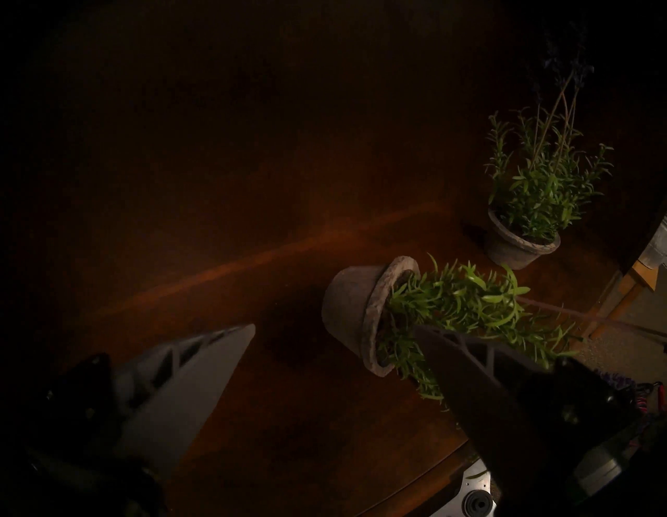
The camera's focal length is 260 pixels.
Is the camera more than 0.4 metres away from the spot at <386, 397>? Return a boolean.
false

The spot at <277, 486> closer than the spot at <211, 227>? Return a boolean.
true

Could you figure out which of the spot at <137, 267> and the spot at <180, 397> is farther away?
the spot at <137, 267>

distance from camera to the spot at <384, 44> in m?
0.22 metres

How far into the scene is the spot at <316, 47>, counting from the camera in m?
0.20 metres

